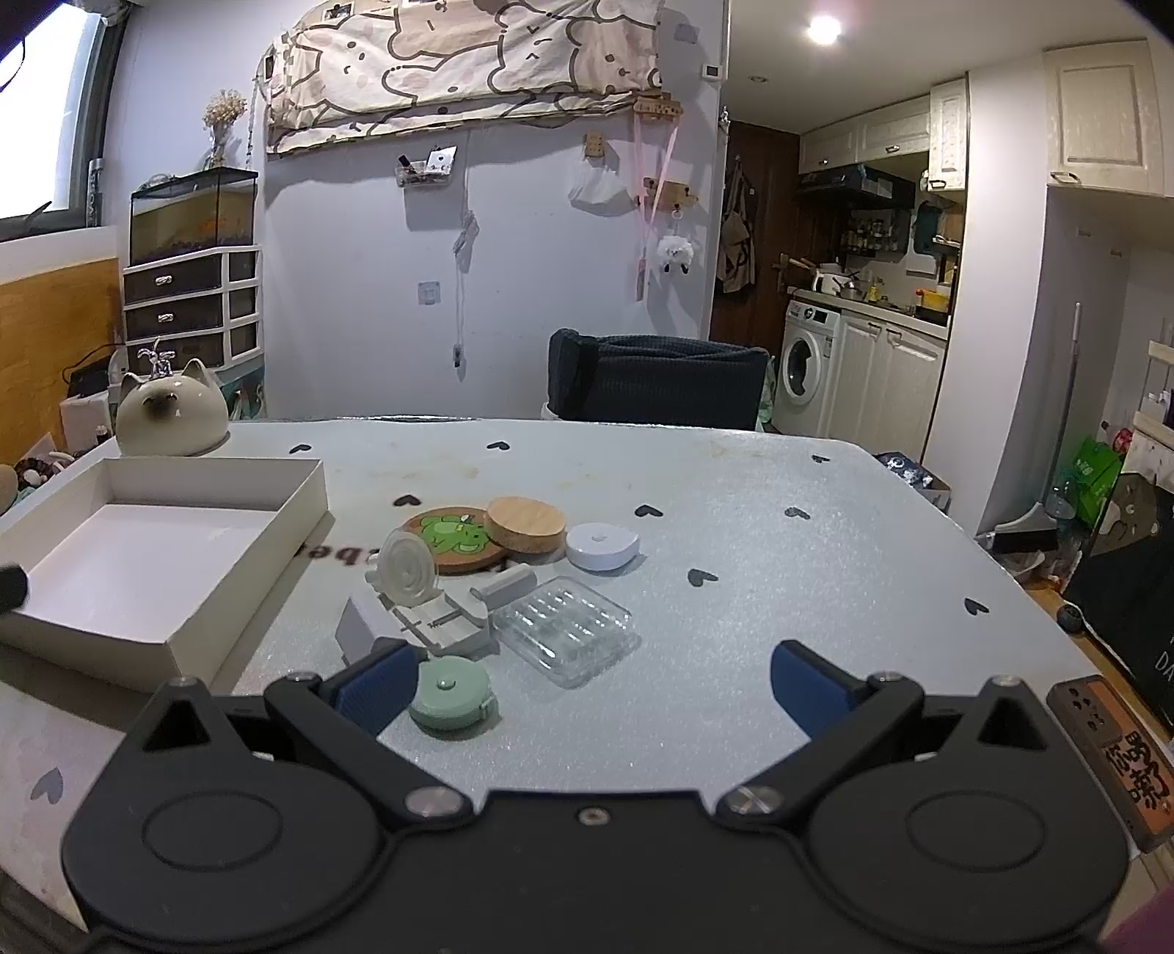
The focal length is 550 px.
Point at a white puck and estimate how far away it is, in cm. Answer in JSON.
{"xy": [596, 548], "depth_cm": 42.5}
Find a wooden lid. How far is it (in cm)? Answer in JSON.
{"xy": [523, 525], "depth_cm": 44.0}
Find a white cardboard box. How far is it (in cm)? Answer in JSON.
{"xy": [148, 561], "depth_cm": 36.0}
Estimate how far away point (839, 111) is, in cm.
210.4
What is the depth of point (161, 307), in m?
0.915
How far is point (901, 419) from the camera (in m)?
2.005
